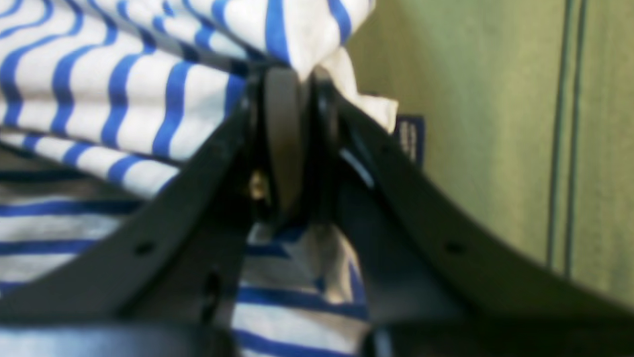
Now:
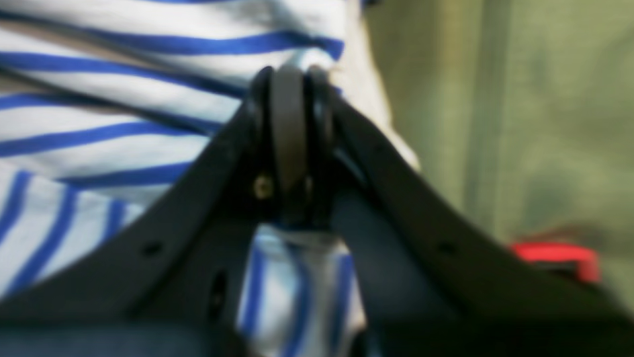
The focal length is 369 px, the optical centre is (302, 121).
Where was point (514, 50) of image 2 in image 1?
[593, 237]
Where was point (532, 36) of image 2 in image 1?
[615, 220]
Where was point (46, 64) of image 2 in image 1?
hidden
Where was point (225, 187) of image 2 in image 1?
on the gripper
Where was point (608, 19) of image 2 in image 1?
out of view
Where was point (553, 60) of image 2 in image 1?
out of view
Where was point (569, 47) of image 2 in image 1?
out of view
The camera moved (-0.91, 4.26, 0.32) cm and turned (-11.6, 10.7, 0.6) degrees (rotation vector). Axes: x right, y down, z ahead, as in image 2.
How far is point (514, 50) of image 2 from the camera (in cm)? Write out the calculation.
In image 1: (593, 237)
Lens distortion: small
Without the rotation = (593, 237) rotated by (11.6, -10.7, -0.6) degrees = (487, 148)
Shift in y = 148 - 50 = 98 px
Pixels from centre = 148 - 121 = 27 px
Depth = (focal length * move down - pixels from centre * move ahead) / shift = (369 * 4.26 - 27 * 0.32) / 98 = (1571.94 - 8.64) / 98 = 1563.3 / 98 = 16.0 cm
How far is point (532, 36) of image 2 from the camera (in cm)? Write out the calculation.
In image 1: (615, 220)
Lens distortion: small
Without the rotation = (615, 220) rotated by (11.6, -10.7, -0.6) degrees = (505, 133)
Shift in y = 133 - 36 = 97 px
Pixels from centre = 133 - 121 = 12 px
Depth = (focal length * move down - pixels from centre * move ahead) / shift = (369 * 4.26 - 12 * 0.32) / 97 = (1571.94 - 3.84) / 97 = 1568.1 / 97 = 16.2 cm
